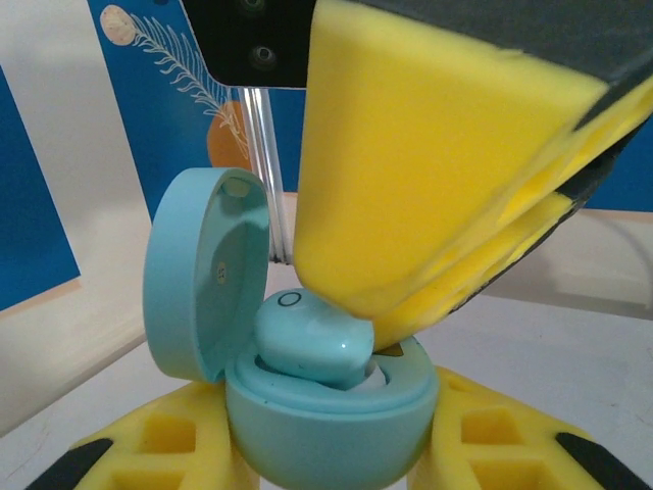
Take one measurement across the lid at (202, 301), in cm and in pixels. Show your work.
Physical size: about 3.5 cm
Edge pixels: (196, 380), (214, 168)
Size in the image = sqrt((214 - 196)^2 + (380 - 168)^2) = 213 px
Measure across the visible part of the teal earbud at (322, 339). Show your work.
Physical size: about 2.1 cm
Edge pixels: (256, 320), (370, 354)
Size in the image = sqrt((370 - 256)^2 + (354 - 320)^2) = 119 px
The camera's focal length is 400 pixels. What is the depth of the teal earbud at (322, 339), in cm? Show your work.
Distance from the camera = focal length * physical size / size in the image = 400 * 2.1 / 119 = 7.1 cm
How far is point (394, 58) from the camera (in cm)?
4.4
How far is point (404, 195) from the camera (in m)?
0.047
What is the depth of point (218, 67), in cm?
13.0
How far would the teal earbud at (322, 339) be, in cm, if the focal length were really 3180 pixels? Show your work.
Distance from the camera = focal length * physical size / size in the image = 3180 * 2.1 / 119 = 56.1 cm
